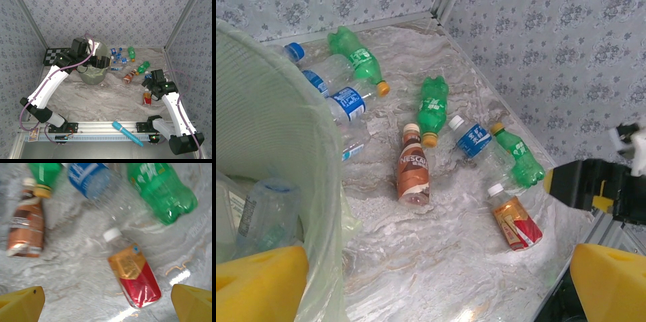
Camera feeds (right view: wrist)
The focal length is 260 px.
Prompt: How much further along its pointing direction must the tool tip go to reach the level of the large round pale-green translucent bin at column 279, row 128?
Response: It's 0.15 meters.

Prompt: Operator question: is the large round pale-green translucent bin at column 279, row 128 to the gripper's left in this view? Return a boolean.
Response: true

